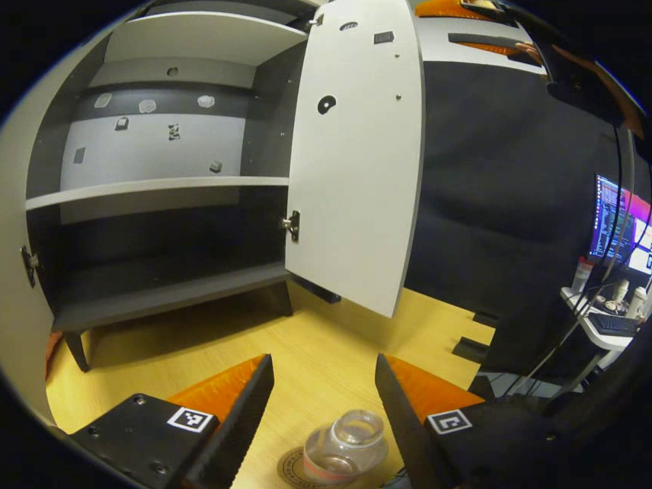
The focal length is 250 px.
**Question:** Out of the point at x=244, y=305 and the point at x=373, y=271, which one is the farther away?
**Answer:** the point at x=244, y=305

**Question:** Kindly provide the distance between the point at x=154, y=392 and the point at x=206, y=330. I need it in metres.
**Answer:** 0.181 metres

**Question:** Camera distance of the point at x=466, y=319? I need it in metres.
**Answer:** 0.488 metres

**Question:** Depth reading at the point at x=284, y=150? I need it in metres.
**Answer:** 0.456 metres

**Question:** What's the distance from my viewpoint to the point at x=230, y=325? I need it in metres.
**Answer:** 0.414 metres

**Question:** Compute the depth of the point at x=206, y=330 in camera coordinates. I need it in metres.
**Answer:** 0.389 metres

